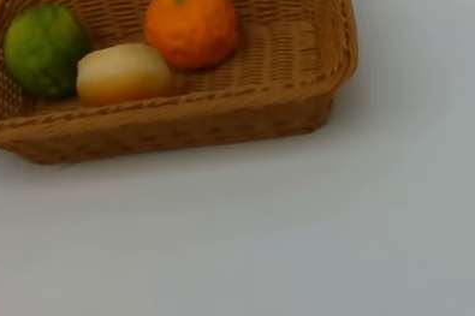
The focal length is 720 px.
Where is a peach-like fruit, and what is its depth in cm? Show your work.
Pixel: (123, 73)
Endpoints: (77, 81), (167, 66)
Apparent span = √((167 - 77)² + (81 - 66)²) = 91 px
True span ≈ 6.3 cm
Distance = focal length · true span / apparent span = 720 · 6.3 / 91 = 49.8 cm
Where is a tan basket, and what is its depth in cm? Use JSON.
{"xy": [186, 121], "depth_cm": 50.9}
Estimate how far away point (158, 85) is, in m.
0.520
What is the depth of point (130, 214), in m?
0.515
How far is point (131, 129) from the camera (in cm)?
51.4
